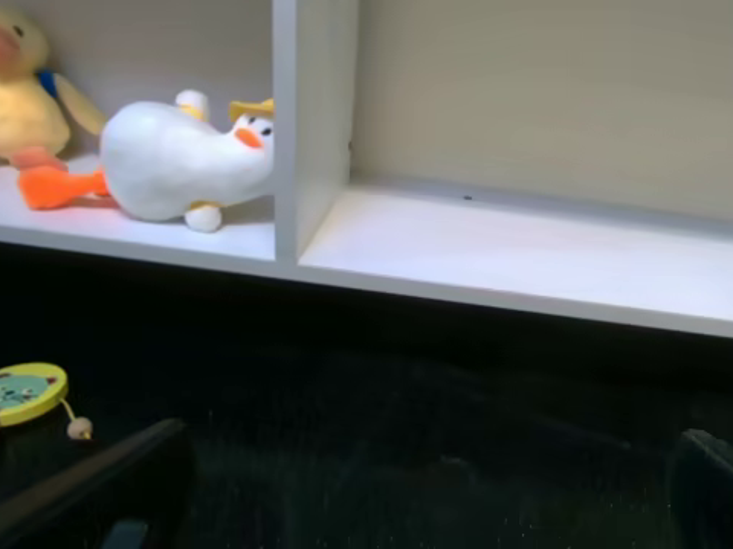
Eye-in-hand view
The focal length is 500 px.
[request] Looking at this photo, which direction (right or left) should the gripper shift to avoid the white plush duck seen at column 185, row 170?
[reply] right
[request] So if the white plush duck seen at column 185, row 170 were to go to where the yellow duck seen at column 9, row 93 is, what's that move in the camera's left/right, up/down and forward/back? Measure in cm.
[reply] left: 16.0 cm, up: 7.0 cm, forward: 6.0 cm
